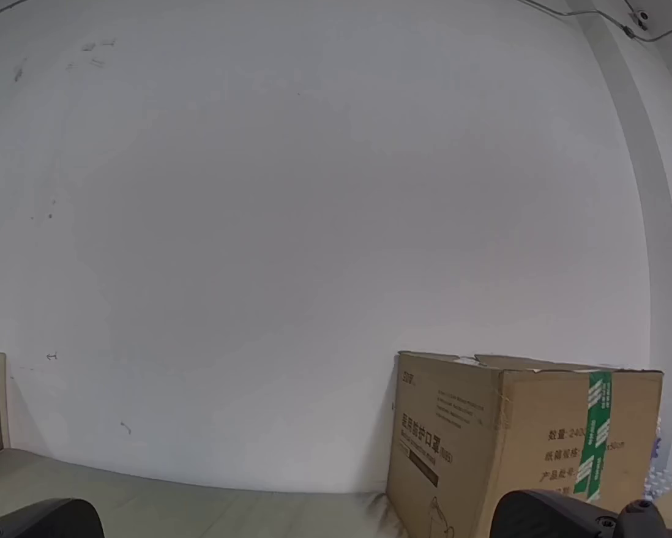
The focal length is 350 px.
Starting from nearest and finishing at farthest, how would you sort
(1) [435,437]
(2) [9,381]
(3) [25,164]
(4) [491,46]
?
1. (1) [435,437]
2. (2) [9,381]
3. (3) [25,164]
4. (4) [491,46]

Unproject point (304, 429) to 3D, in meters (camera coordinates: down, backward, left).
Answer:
(0.524, -1.050, 0.098)

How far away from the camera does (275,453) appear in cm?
102.0

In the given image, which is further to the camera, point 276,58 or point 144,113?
point 276,58

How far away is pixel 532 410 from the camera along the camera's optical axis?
52.3cm

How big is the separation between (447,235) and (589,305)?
76.4 cm

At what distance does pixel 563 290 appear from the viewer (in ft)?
4.182

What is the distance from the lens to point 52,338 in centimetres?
98.0

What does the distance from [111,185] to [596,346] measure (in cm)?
211.1

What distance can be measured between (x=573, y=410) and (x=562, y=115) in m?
1.566

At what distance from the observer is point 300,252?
45.55 inches

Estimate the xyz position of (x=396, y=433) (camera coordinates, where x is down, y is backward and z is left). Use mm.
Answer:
(530, -1040, -207)

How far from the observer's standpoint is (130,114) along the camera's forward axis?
1.183 m

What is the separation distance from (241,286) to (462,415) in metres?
0.777

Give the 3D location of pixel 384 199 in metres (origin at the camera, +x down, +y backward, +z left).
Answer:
(-0.251, -1.229, -0.174)

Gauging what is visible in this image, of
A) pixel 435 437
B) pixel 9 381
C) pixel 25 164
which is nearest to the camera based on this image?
pixel 435 437

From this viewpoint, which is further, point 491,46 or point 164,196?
point 491,46

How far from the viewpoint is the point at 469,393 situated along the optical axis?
2.089 feet

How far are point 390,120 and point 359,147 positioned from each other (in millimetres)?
190

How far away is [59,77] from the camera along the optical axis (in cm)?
118.7

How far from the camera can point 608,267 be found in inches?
52.68

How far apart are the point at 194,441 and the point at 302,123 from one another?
3.929ft
